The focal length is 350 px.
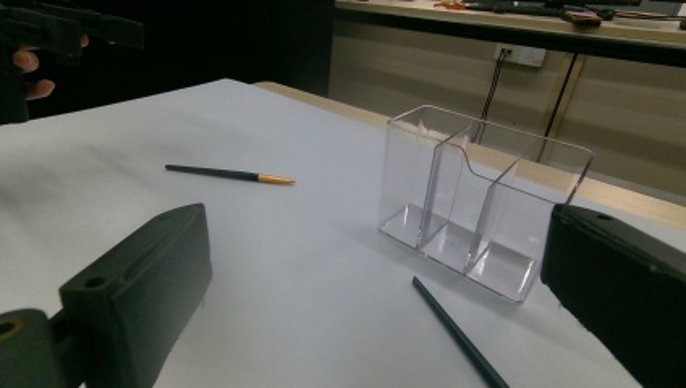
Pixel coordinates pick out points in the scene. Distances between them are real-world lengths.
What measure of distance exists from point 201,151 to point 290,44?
1048mm

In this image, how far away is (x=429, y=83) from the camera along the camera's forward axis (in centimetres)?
161.5

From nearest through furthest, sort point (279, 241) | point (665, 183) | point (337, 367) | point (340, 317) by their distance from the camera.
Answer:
point (337, 367) → point (340, 317) → point (279, 241) → point (665, 183)

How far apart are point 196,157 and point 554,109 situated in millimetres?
1387

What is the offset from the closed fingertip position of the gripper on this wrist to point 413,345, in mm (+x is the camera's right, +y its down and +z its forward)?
(35, 87, 103)

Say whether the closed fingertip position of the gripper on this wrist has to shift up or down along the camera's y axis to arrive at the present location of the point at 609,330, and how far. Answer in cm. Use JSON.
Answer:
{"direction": "down", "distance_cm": 2.1}

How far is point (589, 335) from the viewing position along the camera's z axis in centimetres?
22.4

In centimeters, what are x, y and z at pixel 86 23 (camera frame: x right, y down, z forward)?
(-23.3, -15.5, 31.8)

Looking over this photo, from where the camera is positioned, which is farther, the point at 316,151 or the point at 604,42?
the point at 604,42

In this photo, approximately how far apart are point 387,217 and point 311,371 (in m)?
0.138

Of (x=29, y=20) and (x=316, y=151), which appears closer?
(x=29, y=20)

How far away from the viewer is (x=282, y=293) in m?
0.247

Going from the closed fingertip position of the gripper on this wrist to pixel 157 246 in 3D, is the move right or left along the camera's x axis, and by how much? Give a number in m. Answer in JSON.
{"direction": "left", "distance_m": 0.043}

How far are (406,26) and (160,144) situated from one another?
1.015 m

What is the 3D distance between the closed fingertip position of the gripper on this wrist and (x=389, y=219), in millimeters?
186

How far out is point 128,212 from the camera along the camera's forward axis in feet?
1.048

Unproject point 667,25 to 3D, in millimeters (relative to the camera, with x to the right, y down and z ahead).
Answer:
(1067, -551, 1151)

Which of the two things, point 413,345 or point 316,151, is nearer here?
point 413,345

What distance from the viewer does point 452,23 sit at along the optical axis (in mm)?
1093

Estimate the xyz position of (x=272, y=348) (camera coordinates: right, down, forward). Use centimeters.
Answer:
(-4.2, 9.3, 21.0)

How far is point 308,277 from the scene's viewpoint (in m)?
0.260

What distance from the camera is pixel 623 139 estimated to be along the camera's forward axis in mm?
1257

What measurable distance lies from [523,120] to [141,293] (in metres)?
1.606

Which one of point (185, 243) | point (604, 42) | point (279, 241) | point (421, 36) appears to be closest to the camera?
point (185, 243)

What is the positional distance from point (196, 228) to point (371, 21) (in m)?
1.364

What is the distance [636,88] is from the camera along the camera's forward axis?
1.174 metres

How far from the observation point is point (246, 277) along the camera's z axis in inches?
10.18
